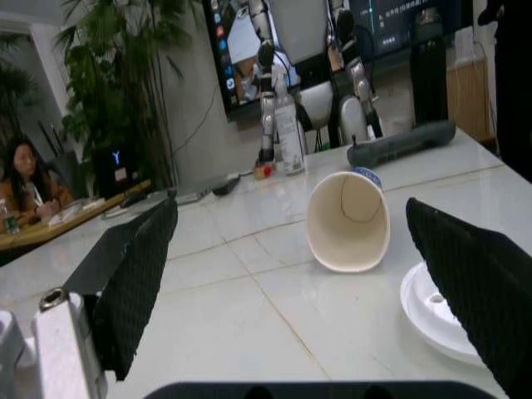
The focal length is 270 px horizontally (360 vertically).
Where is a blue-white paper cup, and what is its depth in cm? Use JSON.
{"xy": [350, 219], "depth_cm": 30.4}
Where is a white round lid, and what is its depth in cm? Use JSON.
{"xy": [437, 308], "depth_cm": 20.2}
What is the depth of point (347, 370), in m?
0.200
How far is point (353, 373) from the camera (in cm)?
19.6
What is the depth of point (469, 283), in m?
0.085
